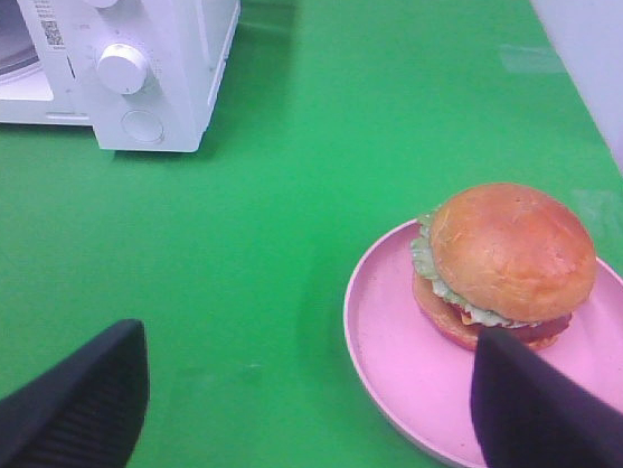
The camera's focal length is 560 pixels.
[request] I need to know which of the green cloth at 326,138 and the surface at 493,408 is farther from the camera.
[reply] the green cloth at 326,138
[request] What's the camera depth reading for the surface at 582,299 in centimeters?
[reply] around 35.4 centimeters
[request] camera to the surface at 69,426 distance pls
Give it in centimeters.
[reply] around 8.2 centimeters
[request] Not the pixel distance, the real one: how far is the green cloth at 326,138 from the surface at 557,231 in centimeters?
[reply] around 25.7 centimeters
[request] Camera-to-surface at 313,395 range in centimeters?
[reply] around 36.9 centimeters
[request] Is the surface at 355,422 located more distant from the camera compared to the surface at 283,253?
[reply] nope
